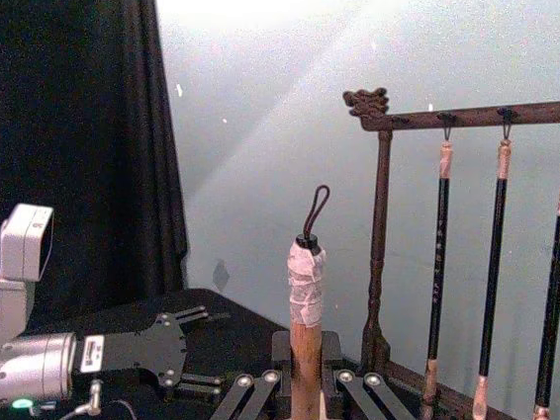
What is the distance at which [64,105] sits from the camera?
820 millimetres

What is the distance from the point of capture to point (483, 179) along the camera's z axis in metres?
0.41

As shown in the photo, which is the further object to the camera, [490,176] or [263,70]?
[263,70]

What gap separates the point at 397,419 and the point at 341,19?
52.2cm

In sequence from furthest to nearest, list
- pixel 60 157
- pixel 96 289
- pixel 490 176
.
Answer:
1. pixel 96 289
2. pixel 60 157
3. pixel 490 176

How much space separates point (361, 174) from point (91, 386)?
1.293 feet

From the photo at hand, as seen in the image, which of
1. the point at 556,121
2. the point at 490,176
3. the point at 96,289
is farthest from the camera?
the point at 96,289

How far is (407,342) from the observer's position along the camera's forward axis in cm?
50.6

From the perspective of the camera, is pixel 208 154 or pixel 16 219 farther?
pixel 208 154

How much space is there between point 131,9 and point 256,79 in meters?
0.42

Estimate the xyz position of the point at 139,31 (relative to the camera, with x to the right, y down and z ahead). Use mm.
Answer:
(-319, -406, 892)

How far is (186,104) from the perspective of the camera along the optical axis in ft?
2.88

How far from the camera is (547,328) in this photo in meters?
0.26

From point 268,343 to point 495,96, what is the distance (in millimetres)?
482

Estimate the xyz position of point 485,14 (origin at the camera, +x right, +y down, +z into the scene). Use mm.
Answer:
(206, -197, 388)

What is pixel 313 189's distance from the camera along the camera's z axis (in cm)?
60.7

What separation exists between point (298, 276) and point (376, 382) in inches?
1.78

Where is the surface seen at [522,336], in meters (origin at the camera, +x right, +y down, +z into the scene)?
(0.254, 0.132, 0.395)

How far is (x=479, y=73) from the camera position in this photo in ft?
1.31

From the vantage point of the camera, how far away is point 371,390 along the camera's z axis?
0.416ft

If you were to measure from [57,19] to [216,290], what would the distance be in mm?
652

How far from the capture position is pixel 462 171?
0.42 m

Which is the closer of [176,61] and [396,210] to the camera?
[396,210]
